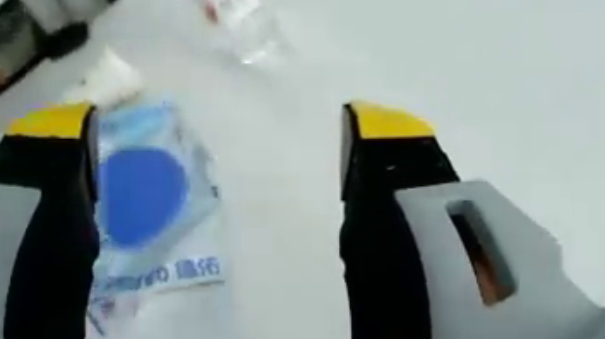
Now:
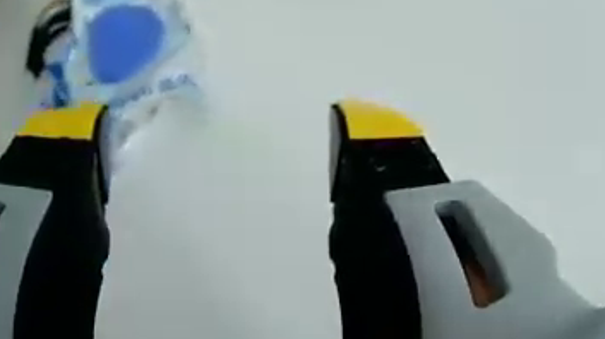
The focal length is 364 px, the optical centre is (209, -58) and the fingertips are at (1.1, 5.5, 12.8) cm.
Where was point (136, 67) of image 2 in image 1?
[152, 231]
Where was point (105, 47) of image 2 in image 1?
[119, 197]
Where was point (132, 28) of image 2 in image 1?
[151, 176]
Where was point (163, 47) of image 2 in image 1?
[185, 210]
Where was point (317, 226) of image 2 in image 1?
out of view
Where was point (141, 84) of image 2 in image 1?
[157, 263]
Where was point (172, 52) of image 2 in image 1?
[195, 220]
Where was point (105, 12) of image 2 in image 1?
[120, 152]
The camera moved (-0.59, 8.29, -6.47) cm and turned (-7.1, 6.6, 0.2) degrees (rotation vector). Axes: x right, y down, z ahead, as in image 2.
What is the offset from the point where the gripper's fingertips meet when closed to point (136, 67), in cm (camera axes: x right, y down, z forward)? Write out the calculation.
Same point in image 1: (152, 231)
Lens distortion: too large to triangulate
Estimated depth ≈ 28.3 cm
Right of the camera ≈ -6.0 cm
Down from the camera ≈ 10.3 cm
Offset = (right, down, depth) − fingertips = (-6.0, 10.3, 28.3) − (1.1, 5.5, 12.8) = (-7.1, 4.8, 15.5) cm
Between the fingers? no
